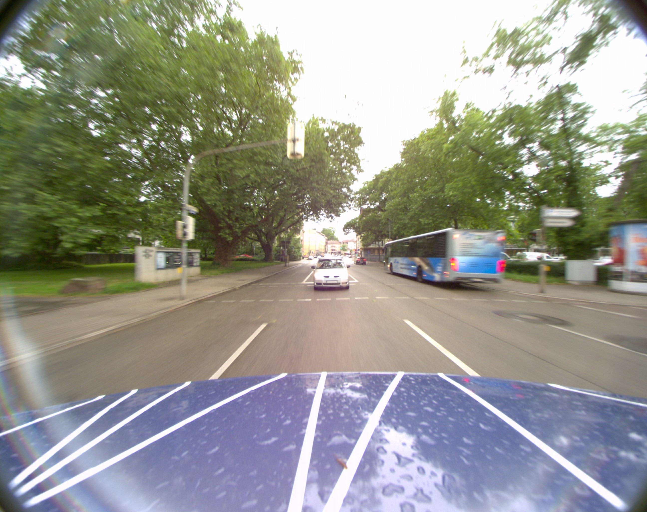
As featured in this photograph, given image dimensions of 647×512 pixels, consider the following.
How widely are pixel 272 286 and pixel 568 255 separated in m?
18.3

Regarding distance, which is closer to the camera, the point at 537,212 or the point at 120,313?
the point at 120,313

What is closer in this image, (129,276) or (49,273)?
(129,276)

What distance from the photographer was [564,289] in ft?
38.4

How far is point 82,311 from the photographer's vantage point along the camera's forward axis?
7017 mm

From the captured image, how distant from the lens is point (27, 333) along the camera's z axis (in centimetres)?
505

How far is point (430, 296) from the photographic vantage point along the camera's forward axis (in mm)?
9549

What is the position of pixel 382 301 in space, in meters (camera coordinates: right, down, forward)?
(2.07, 1.54, 8.15)

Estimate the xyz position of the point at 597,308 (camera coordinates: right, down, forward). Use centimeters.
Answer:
(962, 176, 801)

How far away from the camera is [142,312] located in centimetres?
698

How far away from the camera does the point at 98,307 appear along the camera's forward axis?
7.45 metres

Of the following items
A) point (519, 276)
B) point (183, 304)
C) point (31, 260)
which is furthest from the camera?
point (31, 260)

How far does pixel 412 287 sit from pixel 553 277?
10580mm

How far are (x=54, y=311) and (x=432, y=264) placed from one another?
1486 centimetres

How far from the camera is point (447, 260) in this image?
34.7ft

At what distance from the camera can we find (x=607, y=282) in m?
12.5

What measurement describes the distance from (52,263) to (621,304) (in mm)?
36292

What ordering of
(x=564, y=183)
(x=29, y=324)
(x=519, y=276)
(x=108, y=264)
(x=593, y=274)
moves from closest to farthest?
(x=29, y=324) → (x=593, y=274) → (x=564, y=183) → (x=519, y=276) → (x=108, y=264)

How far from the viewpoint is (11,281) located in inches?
480

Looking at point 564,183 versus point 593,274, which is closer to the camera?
point 593,274

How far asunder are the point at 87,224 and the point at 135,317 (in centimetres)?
1061

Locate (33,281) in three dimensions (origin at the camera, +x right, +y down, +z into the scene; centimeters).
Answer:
(-1588, 126, 1239)

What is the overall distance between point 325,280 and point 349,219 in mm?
40947
